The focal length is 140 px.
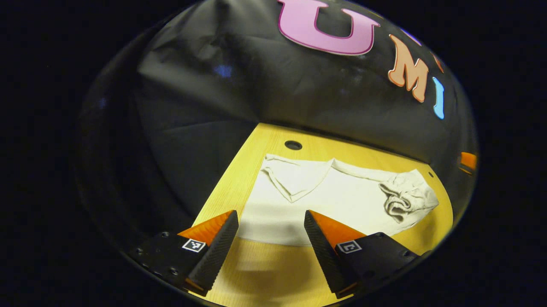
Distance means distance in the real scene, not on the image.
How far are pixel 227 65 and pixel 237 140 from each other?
0.296 metres

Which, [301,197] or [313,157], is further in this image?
[313,157]

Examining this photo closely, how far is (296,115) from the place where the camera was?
441 mm

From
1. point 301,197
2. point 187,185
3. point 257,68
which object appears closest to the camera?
point 301,197

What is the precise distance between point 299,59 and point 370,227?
492 millimetres

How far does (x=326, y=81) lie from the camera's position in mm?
328

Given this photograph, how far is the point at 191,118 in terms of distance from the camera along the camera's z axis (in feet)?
1.226

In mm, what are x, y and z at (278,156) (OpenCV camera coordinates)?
(13, 1, 332)

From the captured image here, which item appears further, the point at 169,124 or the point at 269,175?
the point at 169,124

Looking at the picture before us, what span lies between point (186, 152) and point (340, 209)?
0.509 m

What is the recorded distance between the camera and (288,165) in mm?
317

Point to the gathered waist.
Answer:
[406,200]

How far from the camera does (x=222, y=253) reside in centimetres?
8.1

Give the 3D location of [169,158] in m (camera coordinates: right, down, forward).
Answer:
(-0.388, 0.011, 0.407)

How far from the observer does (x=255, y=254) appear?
143 mm

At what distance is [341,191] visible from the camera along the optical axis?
260 mm

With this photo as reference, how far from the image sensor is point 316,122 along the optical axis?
449 millimetres

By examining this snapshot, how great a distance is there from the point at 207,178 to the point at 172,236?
0.466m
